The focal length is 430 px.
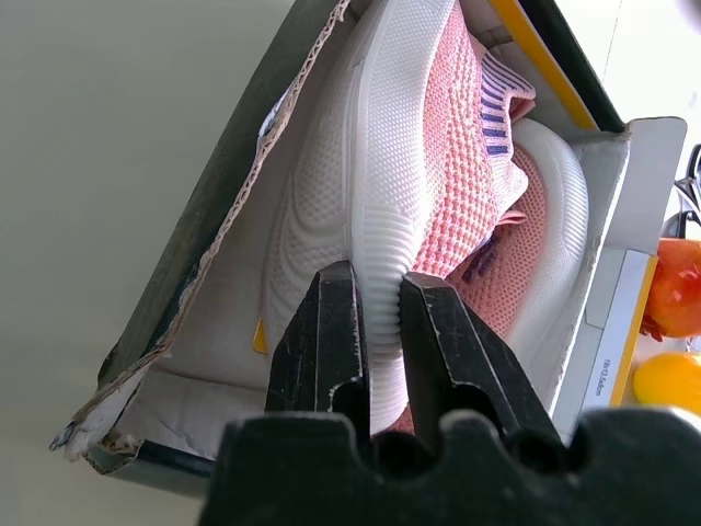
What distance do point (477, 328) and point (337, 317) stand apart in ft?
0.078

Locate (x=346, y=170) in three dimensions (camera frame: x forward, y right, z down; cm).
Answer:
(10.3, 0.0, -2.2)

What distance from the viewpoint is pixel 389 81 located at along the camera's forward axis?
0.364 ft

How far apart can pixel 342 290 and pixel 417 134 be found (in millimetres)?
50

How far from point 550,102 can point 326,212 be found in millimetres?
129

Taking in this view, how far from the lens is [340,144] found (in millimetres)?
106

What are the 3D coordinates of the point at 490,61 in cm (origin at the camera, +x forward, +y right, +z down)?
(15.1, 5.1, -7.1)

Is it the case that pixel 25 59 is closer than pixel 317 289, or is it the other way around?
pixel 317 289

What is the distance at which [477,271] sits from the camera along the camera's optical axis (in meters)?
0.169

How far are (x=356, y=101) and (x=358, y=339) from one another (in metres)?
0.064

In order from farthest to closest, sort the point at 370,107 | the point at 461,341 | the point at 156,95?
the point at 156,95 > the point at 370,107 > the point at 461,341

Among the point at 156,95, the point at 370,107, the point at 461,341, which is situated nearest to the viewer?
the point at 461,341

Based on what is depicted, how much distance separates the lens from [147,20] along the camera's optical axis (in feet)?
0.483

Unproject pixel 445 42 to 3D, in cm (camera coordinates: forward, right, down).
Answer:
(12.8, 3.0, -6.6)

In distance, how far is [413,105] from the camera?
0.367 feet

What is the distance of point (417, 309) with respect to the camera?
0.267 feet

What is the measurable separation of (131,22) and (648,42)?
394 millimetres

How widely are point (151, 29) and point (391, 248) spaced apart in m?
0.121

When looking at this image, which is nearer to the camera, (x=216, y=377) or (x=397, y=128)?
(x=397, y=128)

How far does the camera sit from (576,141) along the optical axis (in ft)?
0.627

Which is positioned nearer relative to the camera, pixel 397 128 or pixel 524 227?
pixel 397 128

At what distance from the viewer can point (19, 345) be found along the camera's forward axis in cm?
12.7

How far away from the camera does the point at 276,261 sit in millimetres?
124
